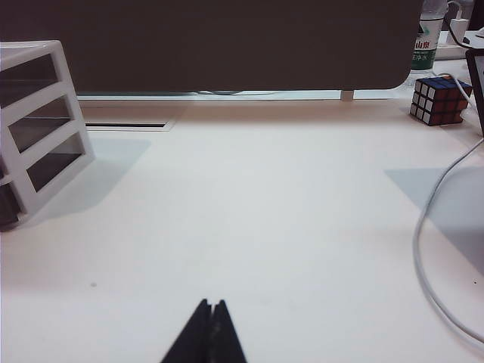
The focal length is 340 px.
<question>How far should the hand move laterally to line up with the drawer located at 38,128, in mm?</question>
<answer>Around 241 mm to the left.</answer>
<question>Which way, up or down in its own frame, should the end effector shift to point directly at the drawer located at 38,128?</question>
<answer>It's down.</answer>
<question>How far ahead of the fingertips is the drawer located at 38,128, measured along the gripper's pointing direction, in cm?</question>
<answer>The drawer located at 38,128 is 30.8 cm ahead.</answer>
